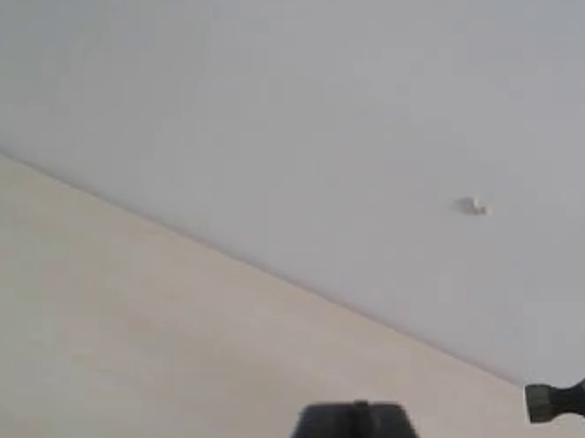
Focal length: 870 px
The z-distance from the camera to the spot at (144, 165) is 26.0 inches.
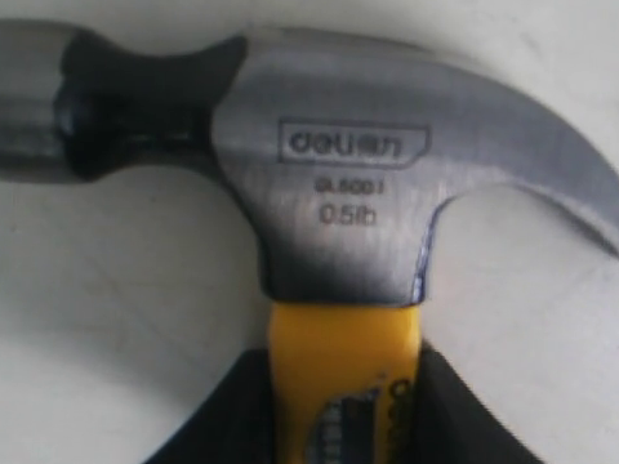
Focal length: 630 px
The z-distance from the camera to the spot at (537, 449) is 4.9 inches.
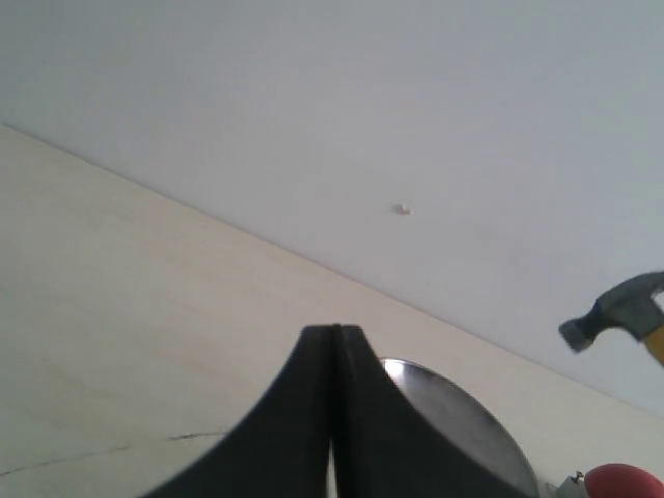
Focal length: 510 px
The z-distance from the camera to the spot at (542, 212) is 25.2 inches.
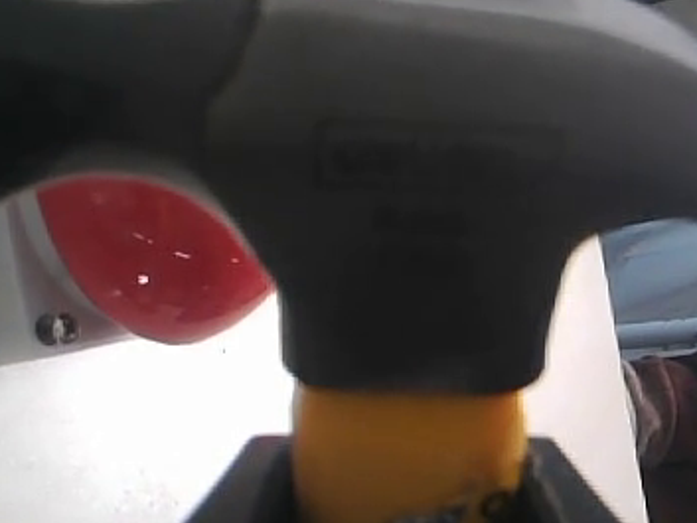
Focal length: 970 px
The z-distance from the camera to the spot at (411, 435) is 3.6 inches.
